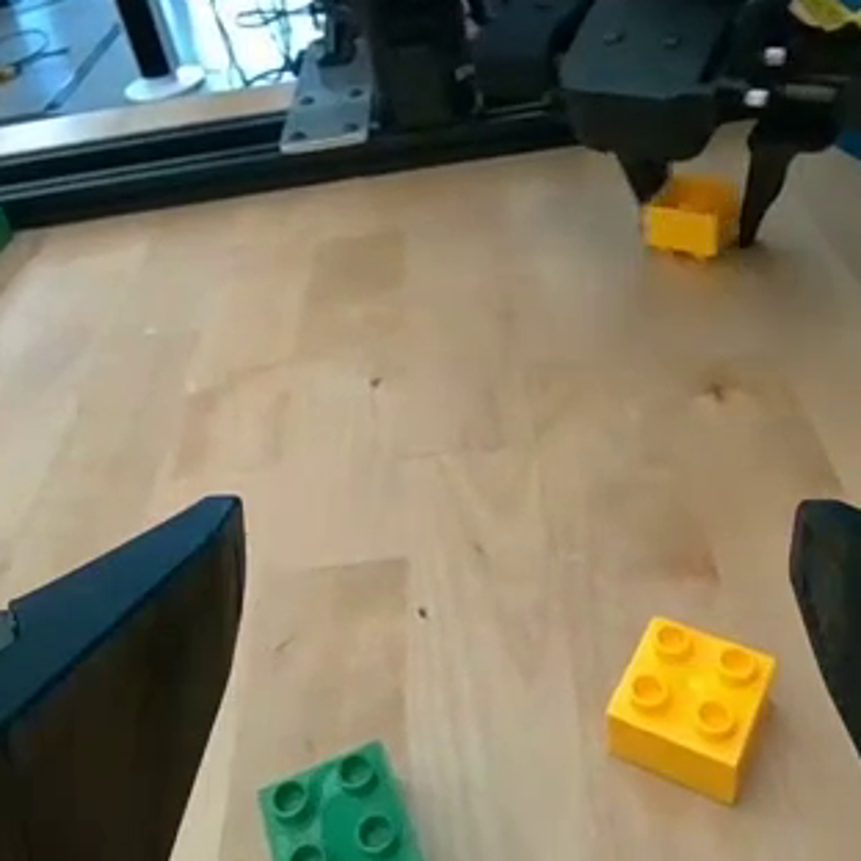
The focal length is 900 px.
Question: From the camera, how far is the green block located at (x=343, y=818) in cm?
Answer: 20

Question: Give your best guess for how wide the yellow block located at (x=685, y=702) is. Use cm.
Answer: 3

